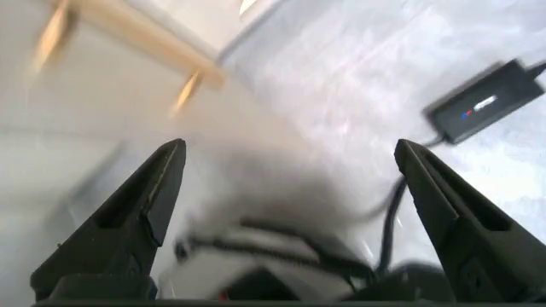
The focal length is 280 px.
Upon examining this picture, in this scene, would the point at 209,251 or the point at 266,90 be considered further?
the point at 266,90

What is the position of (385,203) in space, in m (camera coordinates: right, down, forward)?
(0.295, 0.132, 0.726)

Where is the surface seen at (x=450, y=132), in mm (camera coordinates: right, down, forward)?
(400, -45, 623)

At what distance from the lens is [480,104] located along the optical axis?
1.991ft

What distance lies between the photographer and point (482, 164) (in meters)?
0.638

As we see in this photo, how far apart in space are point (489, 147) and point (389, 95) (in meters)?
0.252

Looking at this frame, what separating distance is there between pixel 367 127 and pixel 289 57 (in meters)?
0.293

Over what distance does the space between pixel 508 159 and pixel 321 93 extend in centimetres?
46.0

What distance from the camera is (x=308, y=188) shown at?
2.575 ft

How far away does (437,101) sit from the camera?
0.674m

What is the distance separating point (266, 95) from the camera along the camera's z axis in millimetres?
823

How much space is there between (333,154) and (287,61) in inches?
11.57

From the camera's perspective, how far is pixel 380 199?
72.7 cm

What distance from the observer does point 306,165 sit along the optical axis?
2.576 ft

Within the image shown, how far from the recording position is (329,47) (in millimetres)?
763
